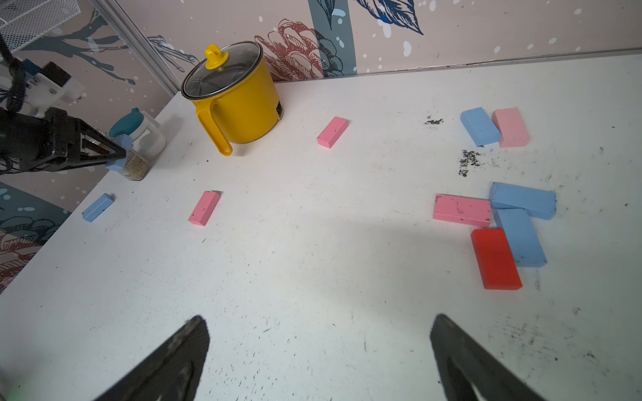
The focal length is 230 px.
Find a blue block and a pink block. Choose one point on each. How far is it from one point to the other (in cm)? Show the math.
Blue block: pixel (511, 219), depth ≈ 26.0 cm
Pink block: pixel (458, 209), depth ≈ 28.2 cm
Gap in the image plane ≈ 4.9 cm
Depth gap = 28.2 − 26.0 = 2.2 cm
Distance = √(gap in the image plane² + depth gap²) = √(4.9² + 2.2²) = 5.4 cm
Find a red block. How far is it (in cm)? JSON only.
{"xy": [498, 269], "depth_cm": 23.9}
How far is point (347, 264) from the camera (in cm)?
29.9
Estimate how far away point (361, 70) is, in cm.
54.3
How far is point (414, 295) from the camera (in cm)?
26.0
